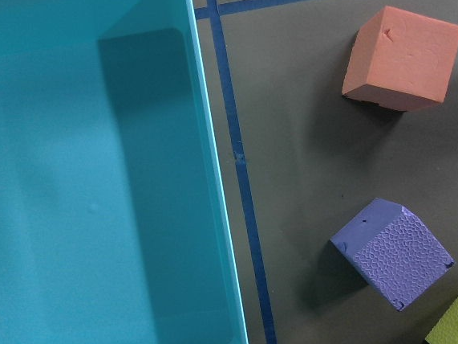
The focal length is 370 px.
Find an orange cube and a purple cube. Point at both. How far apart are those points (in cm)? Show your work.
Orange cube: at (403, 56), depth ≈ 28.6 cm
Purple cube: at (387, 243), depth ≈ 29.6 cm
Offset across the image ≈ 14.5 cm
Depth offset = 29.6 − 28.6 = 1.0 cm
Total distance = √(offset across the image² + depth offset²) = √(14.5² + 1.0²) = 14.5 cm
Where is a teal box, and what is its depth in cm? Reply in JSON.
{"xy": [95, 251], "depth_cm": 35.0}
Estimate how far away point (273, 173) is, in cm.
34.8
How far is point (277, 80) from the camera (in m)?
0.343
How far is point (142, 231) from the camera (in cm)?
34.9
